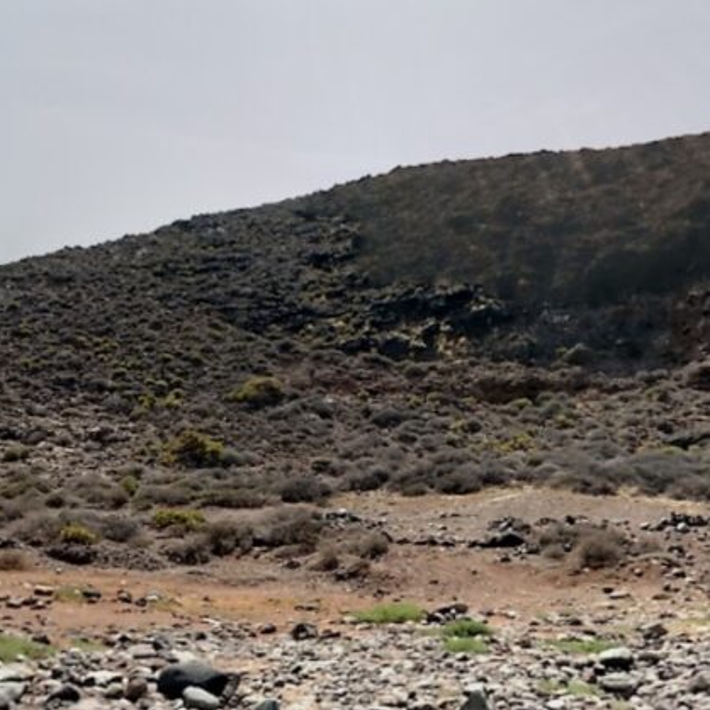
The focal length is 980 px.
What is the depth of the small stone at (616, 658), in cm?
953.1
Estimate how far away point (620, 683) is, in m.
8.734
